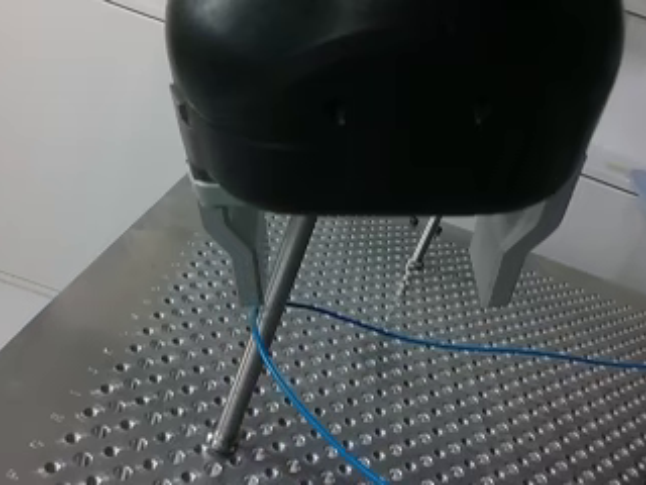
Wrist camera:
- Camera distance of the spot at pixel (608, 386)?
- Roughly 53 cm.
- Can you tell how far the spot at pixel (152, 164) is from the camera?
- Roughly 127 cm.
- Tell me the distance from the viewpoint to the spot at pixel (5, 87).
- Roughly 124 cm.
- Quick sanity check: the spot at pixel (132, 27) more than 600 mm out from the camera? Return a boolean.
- True
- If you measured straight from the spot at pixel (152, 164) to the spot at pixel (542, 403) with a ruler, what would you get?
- Roughly 100 cm.
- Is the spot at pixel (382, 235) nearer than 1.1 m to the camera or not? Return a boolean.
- True
